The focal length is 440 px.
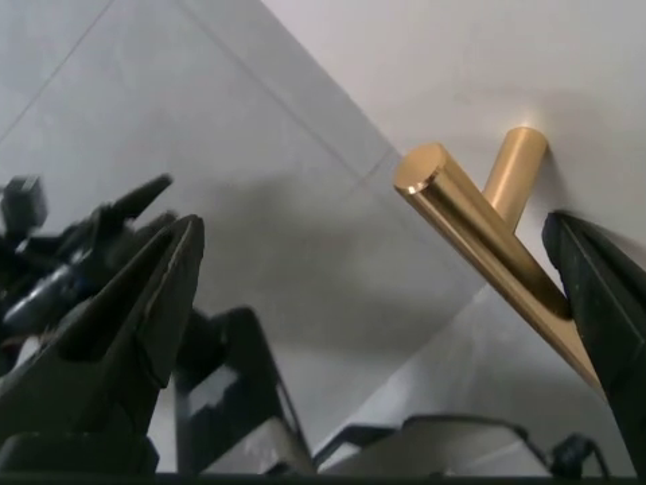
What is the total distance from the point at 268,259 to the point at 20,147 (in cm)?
36.3

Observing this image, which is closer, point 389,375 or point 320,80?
point 320,80

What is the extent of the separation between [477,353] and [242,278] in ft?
1.50

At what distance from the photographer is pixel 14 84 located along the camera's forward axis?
0.51 meters

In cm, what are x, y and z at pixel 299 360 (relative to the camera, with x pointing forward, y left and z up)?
(88.4, 4.7, -23.7)

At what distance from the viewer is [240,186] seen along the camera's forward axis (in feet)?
2.11

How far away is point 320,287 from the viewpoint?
2.569 ft

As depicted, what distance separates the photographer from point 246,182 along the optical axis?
2.103ft

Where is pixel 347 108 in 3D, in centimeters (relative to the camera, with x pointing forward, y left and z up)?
(60.1, -3.5, 18.4)

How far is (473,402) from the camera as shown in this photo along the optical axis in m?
0.77

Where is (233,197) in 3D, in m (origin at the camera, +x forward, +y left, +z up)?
(0.652, 0.131, 0.067)

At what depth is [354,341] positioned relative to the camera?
2.887ft

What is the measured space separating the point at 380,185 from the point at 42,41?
1.519ft

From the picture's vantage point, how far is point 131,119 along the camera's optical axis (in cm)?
56.1

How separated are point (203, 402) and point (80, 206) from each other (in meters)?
0.33

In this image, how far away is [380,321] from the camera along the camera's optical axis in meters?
0.86

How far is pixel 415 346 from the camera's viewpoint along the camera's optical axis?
0.92m

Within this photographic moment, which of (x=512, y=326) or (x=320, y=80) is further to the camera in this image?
(x=512, y=326)

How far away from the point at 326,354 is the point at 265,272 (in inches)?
9.77

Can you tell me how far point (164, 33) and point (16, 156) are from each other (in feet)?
0.79
